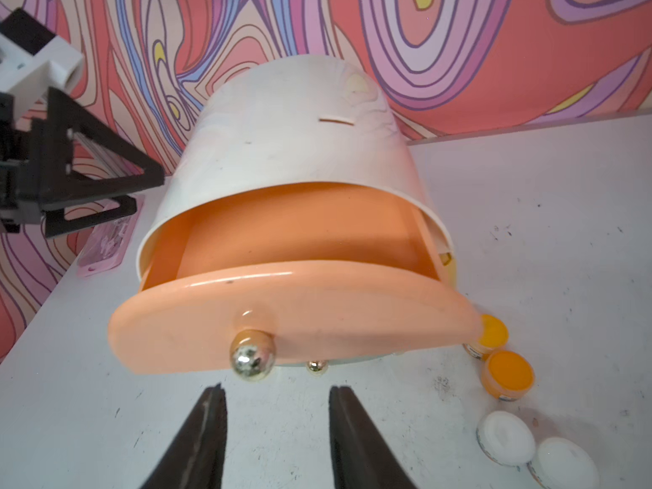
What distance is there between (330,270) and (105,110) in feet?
2.522

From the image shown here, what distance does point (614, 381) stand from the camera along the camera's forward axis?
0.956ft

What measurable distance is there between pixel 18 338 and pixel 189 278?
652mm

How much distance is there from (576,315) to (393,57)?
15.54 inches

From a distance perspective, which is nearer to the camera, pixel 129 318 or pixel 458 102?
pixel 129 318

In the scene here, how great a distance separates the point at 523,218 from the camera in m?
0.402

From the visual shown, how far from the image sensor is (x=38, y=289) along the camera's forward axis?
529 mm

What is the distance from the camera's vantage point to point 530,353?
0.313m

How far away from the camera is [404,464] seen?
276 millimetres

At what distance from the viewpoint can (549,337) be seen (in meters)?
0.318

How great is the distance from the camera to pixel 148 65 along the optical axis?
51.2cm

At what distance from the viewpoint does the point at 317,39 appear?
461mm

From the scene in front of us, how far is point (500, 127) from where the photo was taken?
1.735 feet

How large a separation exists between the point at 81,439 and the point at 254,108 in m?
0.458

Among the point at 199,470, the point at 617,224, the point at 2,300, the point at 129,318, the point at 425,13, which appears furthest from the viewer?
the point at 2,300

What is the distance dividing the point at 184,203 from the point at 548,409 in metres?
0.343

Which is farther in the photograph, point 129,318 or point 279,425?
point 279,425

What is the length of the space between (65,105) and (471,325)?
0.264 metres

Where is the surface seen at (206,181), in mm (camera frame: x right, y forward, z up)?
(-71, 158, 34)

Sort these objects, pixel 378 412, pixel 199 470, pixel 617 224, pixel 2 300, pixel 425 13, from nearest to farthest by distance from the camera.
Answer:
1. pixel 199 470
2. pixel 378 412
3. pixel 617 224
4. pixel 425 13
5. pixel 2 300

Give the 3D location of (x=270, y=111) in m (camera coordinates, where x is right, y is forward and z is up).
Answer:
(-0.040, 0.191, 0.085)

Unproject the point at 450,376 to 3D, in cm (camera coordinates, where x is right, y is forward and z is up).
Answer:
(12.2, 31.1, -12.5)
